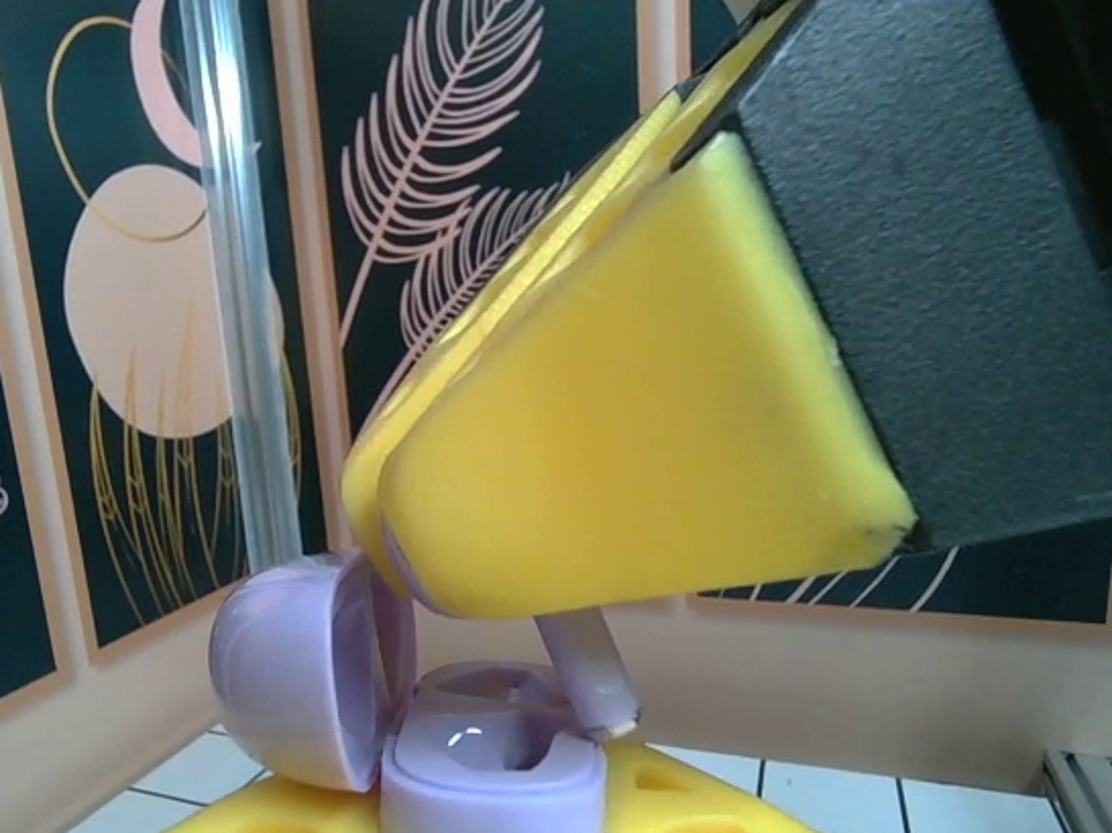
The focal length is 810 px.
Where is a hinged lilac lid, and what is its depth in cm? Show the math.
Position in the image: (298, 675)
Endpoints: (313, 559), (313, 785)
Span in the image = 785 − 559 = 226 px
Real span ≈ 2.0 cm
Depth = focal length × real span ÷ span in the image = 810 × 2.0 ÷ 226 = 7.2 cm
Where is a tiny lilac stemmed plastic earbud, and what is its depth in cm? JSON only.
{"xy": [587, 679], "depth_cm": 7.4}
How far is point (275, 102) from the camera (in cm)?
78.3
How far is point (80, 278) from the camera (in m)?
0.667
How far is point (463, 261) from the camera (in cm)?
75.0
